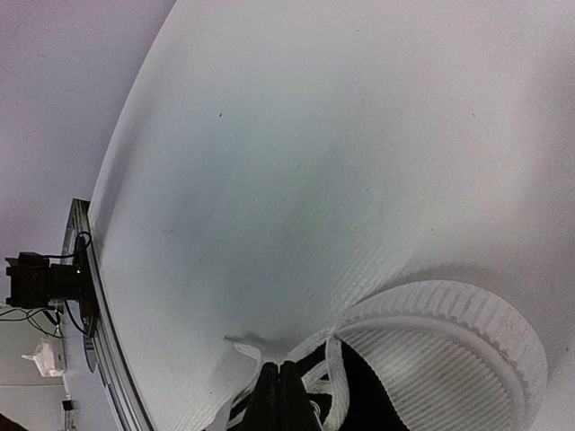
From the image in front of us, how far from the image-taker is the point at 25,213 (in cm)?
50.2

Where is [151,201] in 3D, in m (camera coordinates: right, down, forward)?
(-0.148, -0.016, 0.332)

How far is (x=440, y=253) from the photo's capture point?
0.124 metres

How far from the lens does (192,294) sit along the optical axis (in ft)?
0.816

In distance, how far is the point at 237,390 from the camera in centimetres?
19.6

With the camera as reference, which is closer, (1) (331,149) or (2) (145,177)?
(1) (331,149)

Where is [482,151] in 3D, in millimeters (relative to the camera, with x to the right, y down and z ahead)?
(89, -29, 116)

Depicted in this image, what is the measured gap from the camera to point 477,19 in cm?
11.7

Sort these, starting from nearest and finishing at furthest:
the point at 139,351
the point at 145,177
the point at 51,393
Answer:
the point at 139,351
the point at 145,177
the point at 51,393

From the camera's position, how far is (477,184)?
0.116 m

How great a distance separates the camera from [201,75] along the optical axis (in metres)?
0.299

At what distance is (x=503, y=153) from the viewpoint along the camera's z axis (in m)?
0.109

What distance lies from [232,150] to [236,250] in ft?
0.258

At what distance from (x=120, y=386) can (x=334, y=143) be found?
387 millimetres

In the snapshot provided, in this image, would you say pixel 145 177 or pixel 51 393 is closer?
pixel 145 177

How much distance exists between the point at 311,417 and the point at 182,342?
0.724ft

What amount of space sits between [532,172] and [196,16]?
0.421m
